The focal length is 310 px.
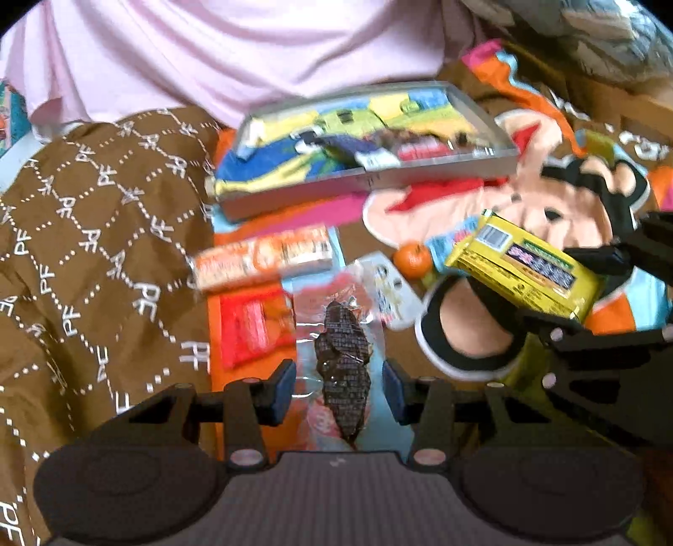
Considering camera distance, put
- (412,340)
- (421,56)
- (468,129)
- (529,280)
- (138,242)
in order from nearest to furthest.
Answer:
(529,280), (412,340), (138,242), (468,129), (421,56)

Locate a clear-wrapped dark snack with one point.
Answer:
(343, 361)

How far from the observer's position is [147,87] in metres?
0.384

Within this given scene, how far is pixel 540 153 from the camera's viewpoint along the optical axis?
297 millimetres

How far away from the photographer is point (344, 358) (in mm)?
148

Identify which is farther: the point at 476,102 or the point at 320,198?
the point at 476,102

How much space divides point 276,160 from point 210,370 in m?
0.301

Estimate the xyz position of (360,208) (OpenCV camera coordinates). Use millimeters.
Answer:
(22, -87, 317)

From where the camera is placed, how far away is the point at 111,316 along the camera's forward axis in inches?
8.66

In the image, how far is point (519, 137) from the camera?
33.1cm

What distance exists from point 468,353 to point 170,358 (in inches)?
8.58

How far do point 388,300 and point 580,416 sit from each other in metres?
0.189

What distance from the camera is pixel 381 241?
0.299 metres

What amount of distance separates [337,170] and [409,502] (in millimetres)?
364

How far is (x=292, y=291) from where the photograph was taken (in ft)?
0.916

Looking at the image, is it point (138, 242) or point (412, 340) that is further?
point (138, 242)

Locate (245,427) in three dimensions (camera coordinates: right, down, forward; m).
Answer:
(-0.024, 0.034, 0.071)

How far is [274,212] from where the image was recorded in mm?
338
